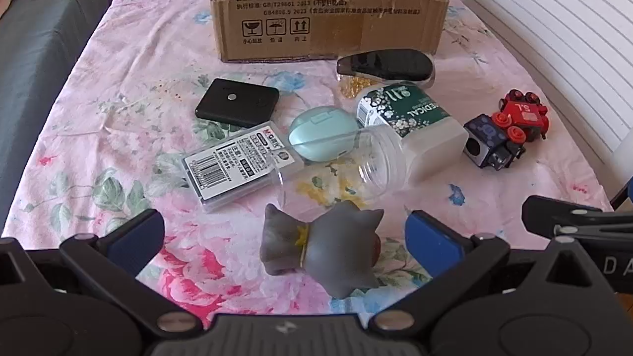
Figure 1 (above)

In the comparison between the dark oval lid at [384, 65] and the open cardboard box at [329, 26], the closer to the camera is the dark oval lid.
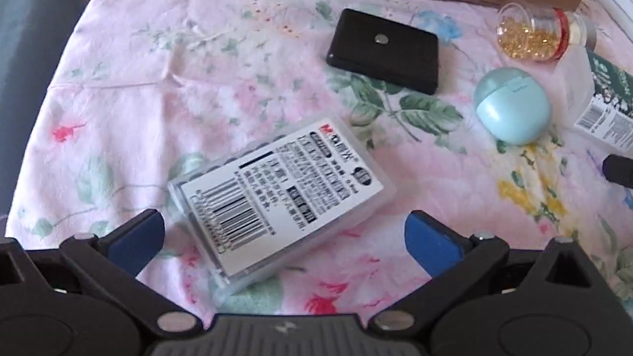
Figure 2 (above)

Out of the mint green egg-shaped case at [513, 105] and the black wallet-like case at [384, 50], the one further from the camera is the black wallet-like case.
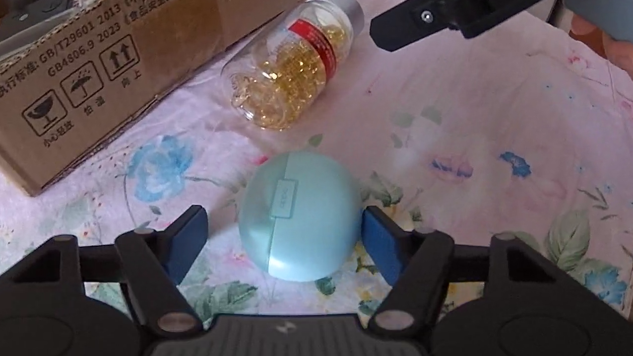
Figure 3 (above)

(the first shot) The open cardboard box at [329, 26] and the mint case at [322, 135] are 13.4 cm apart.
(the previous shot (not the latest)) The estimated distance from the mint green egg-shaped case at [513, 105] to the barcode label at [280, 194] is 13.9 cm.
